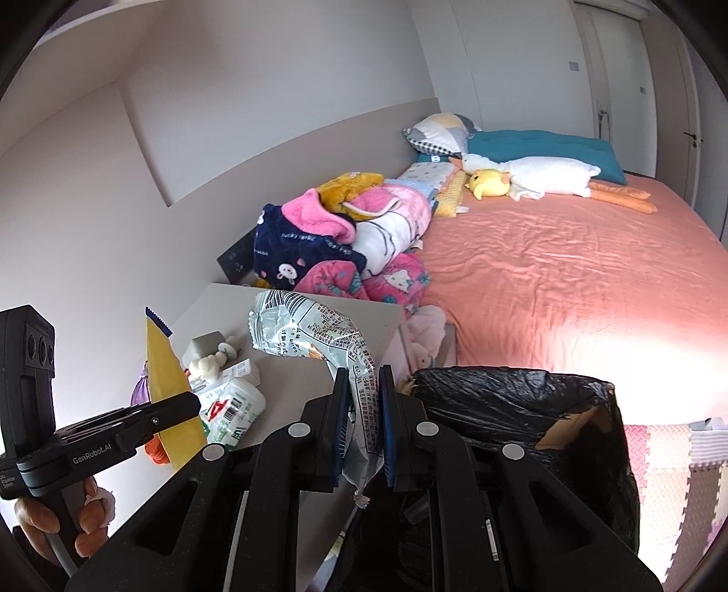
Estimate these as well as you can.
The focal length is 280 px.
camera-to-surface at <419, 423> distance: 3.1 inches
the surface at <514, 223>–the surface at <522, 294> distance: 16.6 inches
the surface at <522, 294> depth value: 27.8 inches
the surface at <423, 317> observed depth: 28.2 inches
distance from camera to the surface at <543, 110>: 66.8 inches
